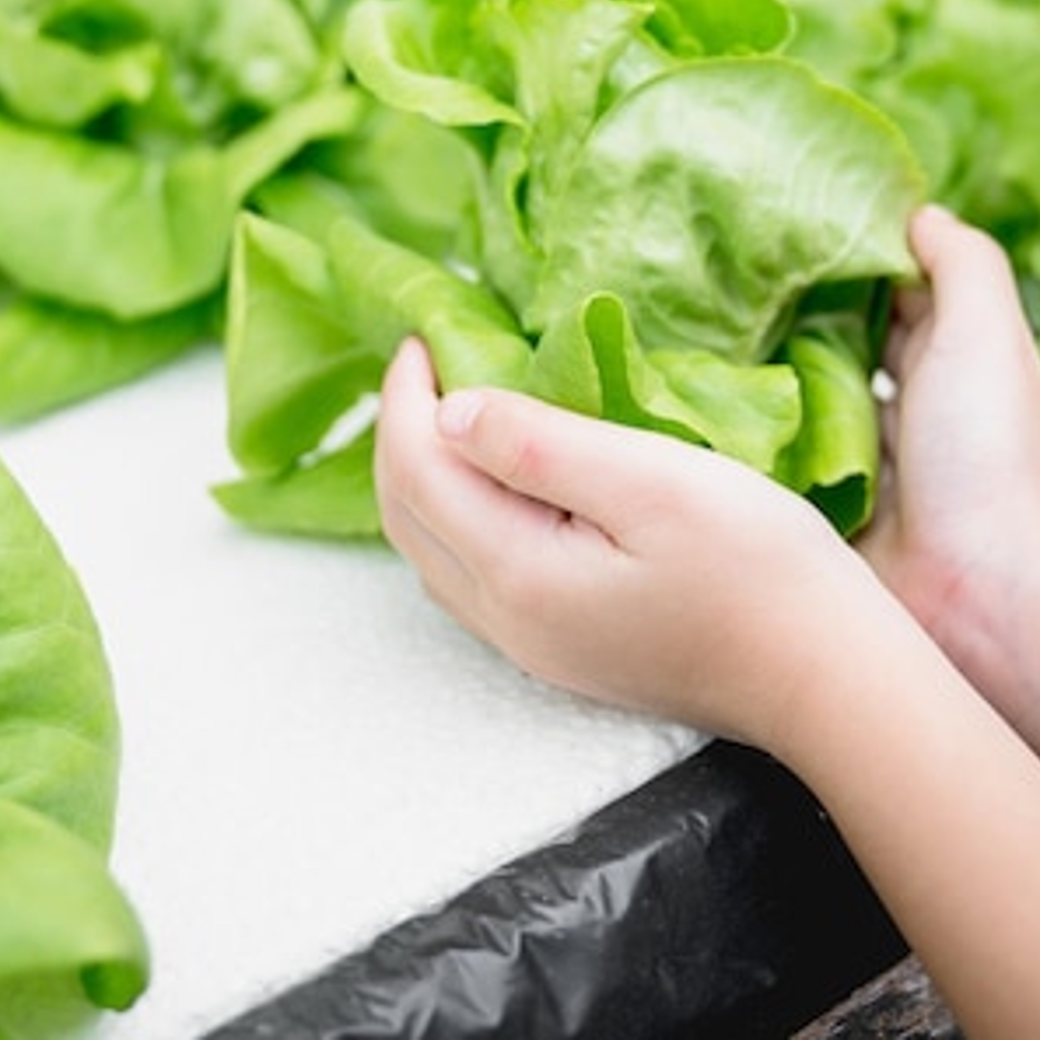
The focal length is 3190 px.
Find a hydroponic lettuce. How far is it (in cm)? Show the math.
Pixel: (590, 232)
Endpoints: (232, 323), (905, 148)
Size in pixels = √((905 - 232)² + (323 - 148)²) = 695 px
Actual size ≈ 18.0 cm
Distance from the camera = focal length × actual size / size in pixels = 3190 × 18.0 / 695 = 82.6 cm
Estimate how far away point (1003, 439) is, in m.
0.827
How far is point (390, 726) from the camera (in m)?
0.814
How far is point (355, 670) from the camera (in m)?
0.838
